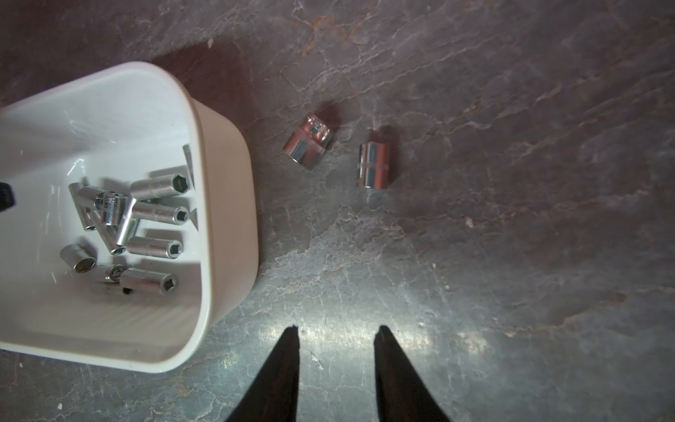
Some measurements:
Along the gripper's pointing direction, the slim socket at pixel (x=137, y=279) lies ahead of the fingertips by 93 millimeters.
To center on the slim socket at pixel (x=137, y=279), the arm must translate left.
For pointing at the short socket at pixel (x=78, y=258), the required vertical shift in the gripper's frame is down.
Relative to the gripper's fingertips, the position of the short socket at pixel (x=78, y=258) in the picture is higher.
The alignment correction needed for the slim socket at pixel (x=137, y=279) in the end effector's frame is 170 millimeters left and 55 millimeters down.
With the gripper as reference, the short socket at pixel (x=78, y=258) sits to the left.
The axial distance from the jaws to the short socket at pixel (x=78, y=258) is 119 millimeters.
